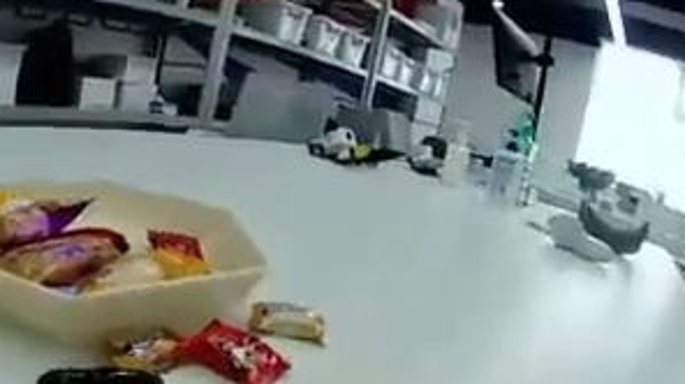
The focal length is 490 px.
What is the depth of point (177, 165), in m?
0.713
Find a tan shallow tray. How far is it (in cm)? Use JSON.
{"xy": [179, 306], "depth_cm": 21.7}
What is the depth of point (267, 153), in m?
1.074
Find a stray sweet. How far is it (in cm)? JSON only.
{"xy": [271, 318], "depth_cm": 25.6}
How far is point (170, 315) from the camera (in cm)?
21.7
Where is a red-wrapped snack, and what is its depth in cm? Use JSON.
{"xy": [225, 348], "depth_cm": 20.7}
